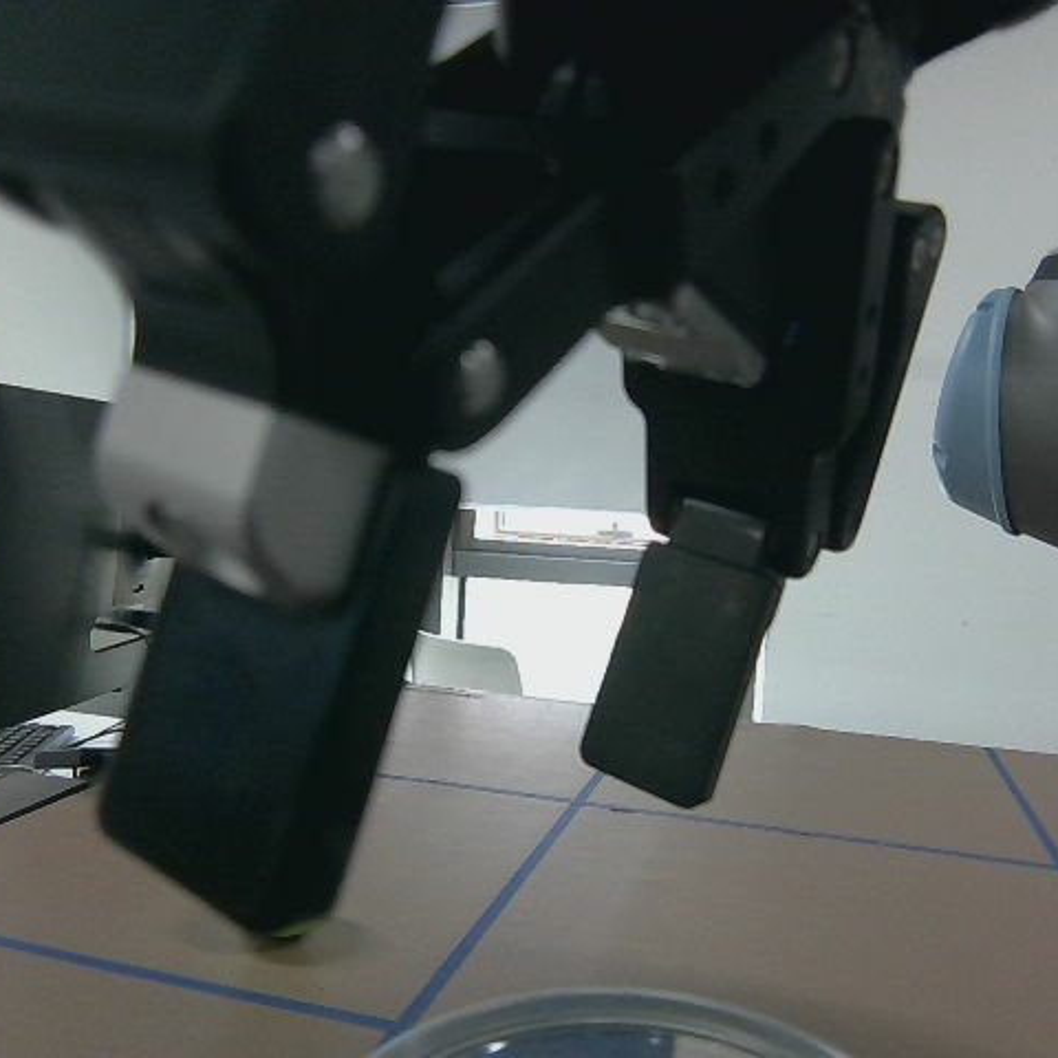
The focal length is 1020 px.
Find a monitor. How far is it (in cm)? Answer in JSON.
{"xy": [54, 574], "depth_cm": 99.2}
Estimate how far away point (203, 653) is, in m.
0.10
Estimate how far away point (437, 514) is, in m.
0.10
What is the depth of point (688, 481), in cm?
18.5
